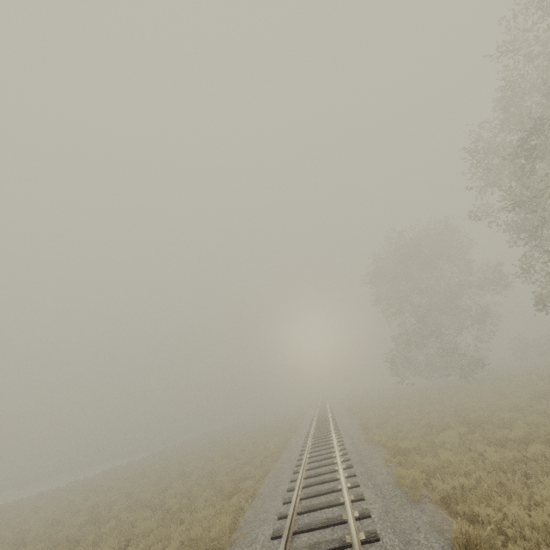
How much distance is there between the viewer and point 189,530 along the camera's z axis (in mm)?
9883

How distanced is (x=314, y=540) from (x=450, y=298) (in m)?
26.7

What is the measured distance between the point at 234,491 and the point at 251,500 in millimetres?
2929

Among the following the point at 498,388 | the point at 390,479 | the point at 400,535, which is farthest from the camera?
the point at 498,388

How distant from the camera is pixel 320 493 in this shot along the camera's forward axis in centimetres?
863

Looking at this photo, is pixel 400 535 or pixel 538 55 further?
pixel 538 55

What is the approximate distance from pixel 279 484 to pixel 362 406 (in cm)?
2439

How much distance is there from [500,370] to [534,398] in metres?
20.6

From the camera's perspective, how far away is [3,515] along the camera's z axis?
21.0 metres

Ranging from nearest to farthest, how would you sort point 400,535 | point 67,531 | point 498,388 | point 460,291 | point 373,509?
point 400,535 → point 373,509 → point 67,531 → point 498,388 → point 460,291

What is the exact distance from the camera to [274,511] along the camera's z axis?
8.38 metres

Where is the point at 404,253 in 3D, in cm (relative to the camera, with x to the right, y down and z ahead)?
(1351, -220, 2873)

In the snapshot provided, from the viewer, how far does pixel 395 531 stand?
5.86m

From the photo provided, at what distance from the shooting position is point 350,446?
14.0 m

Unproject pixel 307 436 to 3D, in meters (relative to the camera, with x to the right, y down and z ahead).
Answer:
(2.29, 11.52, 19.56)

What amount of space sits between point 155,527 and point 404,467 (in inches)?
390

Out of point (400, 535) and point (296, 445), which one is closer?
point (400, 535)

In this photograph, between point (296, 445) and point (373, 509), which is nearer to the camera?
point (373, 509)

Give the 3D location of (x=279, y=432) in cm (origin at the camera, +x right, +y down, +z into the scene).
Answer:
(49, 1632, 2845)

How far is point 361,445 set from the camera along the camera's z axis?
1419 centimetres
